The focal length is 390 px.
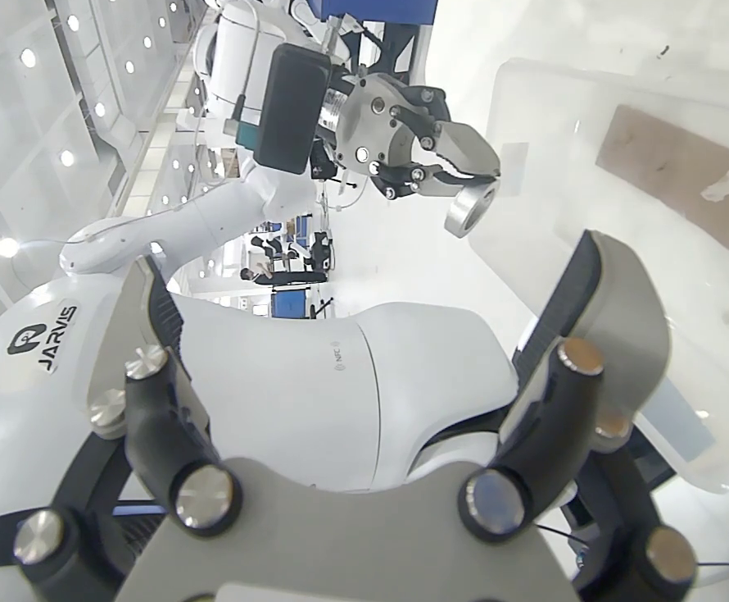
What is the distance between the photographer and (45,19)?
12.640 ft

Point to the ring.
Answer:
(471, 210)

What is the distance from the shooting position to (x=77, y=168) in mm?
4700

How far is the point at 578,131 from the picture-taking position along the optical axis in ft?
1.256

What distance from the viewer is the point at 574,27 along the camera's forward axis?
0.362 meters

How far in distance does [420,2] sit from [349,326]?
3.981ft

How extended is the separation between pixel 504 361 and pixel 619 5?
0.412m

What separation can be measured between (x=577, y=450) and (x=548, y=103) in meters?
0.402

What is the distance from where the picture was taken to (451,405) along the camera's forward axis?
0.486 metres

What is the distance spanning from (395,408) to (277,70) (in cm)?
37.8

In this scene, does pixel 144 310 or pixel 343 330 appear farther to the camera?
pixel 343 330

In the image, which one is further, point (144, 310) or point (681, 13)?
point (681, 13)

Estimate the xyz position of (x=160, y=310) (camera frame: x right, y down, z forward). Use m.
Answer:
(-0.050, 0.003, 0.098)

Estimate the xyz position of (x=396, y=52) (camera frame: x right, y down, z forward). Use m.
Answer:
(0.193, -1.285, 1.881)

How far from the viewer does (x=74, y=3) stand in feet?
13.788

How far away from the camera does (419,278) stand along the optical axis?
2365 mm

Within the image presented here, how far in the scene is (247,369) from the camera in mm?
446

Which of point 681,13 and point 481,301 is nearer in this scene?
point 681,13
